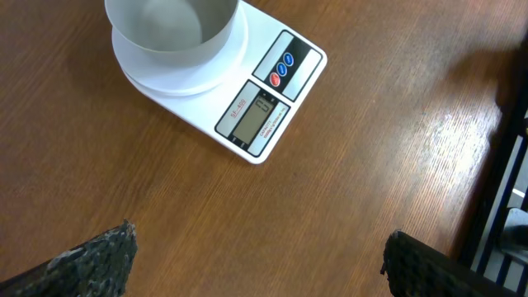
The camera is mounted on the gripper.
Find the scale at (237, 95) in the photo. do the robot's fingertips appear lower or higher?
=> lower
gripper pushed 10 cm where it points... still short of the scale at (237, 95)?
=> yep
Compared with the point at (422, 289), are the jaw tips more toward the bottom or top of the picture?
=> top
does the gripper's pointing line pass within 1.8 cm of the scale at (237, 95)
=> nope
